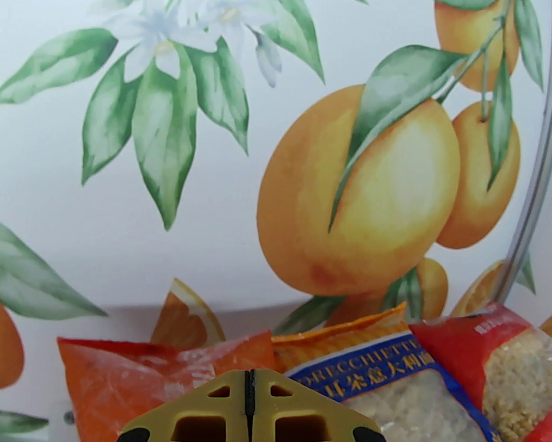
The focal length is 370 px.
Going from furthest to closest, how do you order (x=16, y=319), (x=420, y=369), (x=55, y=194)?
(x=16, y=319) → (x=55, y=194) → (x=420, y=369)

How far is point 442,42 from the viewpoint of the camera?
396mm

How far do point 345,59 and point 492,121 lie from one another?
0.285 m

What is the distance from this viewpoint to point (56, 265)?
0.364m

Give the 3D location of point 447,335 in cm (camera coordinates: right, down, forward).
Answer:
(16.7, 11.1, 31.3)

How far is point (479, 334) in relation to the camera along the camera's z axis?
304 millimetres

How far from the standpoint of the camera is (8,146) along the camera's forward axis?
0.292 m

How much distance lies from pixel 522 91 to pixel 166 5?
21.90 inches

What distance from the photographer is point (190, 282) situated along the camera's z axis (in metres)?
0.428

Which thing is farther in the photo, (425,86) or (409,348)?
(425,86)

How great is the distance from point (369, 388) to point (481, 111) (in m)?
0.426

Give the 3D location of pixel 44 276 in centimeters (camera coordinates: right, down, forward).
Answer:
(-26.9, 6.9, 36.3)

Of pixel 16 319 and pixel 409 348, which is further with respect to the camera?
pixel 16 319

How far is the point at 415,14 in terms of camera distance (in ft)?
1.211

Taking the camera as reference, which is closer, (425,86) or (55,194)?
(55,194)

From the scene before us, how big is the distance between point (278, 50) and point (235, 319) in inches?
13.17

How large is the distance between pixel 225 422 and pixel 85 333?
1.412 feet

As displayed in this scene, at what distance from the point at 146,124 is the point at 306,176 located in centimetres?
18.6

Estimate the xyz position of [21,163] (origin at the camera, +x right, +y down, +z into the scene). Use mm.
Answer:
(-259, -56, 304)

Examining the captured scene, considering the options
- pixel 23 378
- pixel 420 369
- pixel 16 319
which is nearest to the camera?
pixel 420 369

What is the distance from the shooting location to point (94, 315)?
40.6 cm

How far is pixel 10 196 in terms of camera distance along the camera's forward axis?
12.32 inches

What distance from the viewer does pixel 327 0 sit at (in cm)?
33.4
